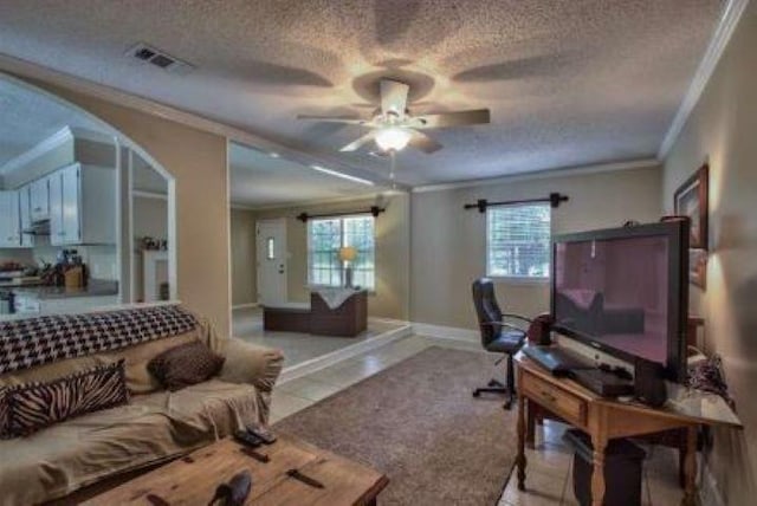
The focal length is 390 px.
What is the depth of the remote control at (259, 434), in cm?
172.9
